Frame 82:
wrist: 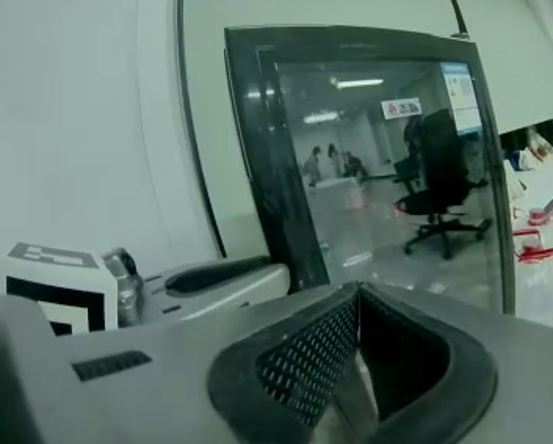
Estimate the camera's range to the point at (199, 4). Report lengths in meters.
Around 0.787 m
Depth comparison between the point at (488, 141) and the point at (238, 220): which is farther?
The point at (238, 220)
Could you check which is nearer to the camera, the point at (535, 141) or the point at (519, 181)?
The point at (519, 181)
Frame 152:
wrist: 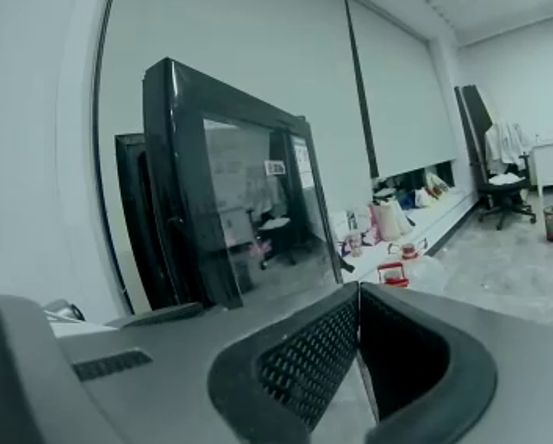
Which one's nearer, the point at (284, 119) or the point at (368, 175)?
The point at (284, 119)
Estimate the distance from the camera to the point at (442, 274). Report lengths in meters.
Around 0.961 m
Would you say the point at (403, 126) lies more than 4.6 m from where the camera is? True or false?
False
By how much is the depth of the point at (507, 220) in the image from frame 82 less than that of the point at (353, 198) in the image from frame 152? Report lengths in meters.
1.351 m
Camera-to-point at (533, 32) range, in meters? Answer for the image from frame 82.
Around 0.991 m
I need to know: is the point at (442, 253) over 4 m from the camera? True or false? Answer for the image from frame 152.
False
